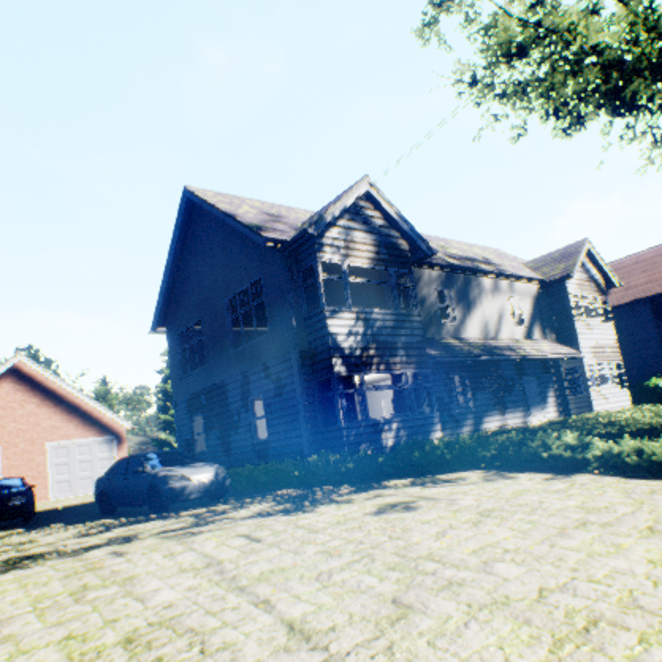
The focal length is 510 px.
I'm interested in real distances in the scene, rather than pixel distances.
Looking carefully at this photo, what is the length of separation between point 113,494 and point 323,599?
11741 mm

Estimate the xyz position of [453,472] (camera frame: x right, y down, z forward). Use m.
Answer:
(2.85, 3.29, 11.44)

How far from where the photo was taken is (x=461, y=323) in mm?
20706

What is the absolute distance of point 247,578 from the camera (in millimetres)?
5417

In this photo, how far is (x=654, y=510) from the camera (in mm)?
6614

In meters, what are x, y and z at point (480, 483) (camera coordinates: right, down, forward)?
(2.94, 3.01, 9.66)

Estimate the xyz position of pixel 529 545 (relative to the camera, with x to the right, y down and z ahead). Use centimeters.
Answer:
(231, 249, 565)

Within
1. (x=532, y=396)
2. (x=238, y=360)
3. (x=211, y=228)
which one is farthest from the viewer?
(x=532, y=396)

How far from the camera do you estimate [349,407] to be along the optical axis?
15171 mm

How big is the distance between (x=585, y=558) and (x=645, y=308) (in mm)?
34001

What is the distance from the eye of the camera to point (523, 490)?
8.71 meters

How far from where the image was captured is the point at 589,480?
29.6ft

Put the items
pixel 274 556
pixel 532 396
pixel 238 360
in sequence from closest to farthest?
pixel 274 556 < pixel 238 360 < pixel 532 396

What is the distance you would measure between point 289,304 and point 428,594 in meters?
11.9

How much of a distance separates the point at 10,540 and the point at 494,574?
1137 centimetres

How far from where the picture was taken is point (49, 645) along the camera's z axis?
4.21 metres

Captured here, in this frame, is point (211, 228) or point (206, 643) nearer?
point (206, 643)

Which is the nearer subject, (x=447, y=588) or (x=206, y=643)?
(x=206, y=643)

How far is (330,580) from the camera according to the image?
513 cm

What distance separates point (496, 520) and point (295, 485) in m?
8.33

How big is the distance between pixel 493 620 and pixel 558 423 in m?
16.9

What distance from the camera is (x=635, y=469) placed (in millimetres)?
9170
